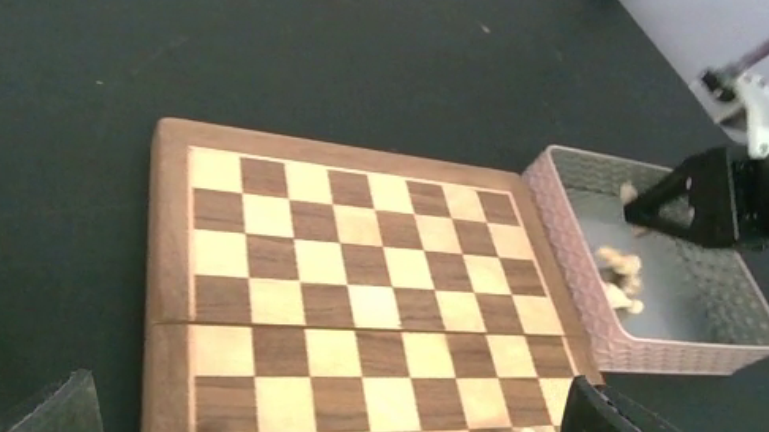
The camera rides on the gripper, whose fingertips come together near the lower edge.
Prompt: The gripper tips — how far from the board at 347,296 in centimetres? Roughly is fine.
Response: 27

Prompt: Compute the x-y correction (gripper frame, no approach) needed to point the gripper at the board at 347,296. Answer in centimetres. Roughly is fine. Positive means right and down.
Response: 1, 14

